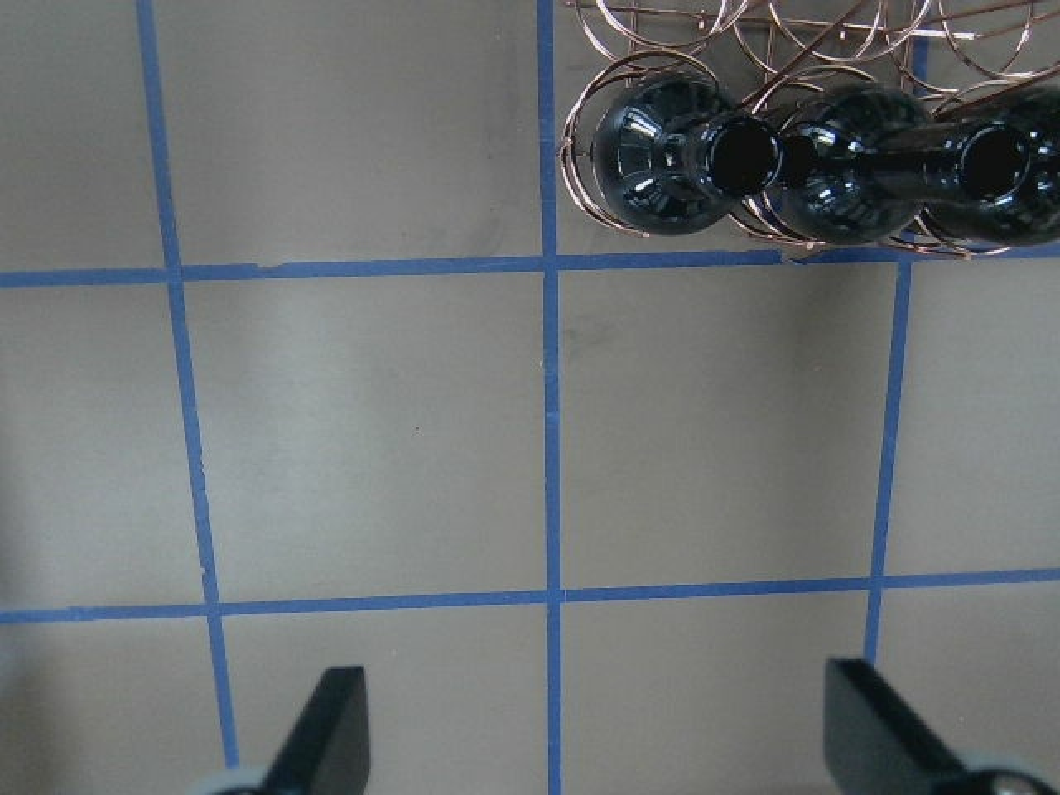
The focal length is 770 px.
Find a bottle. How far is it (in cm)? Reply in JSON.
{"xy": [679, 156], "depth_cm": 30.4}
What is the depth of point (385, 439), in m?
0.526
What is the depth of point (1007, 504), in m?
0.551
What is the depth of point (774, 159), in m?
0.247
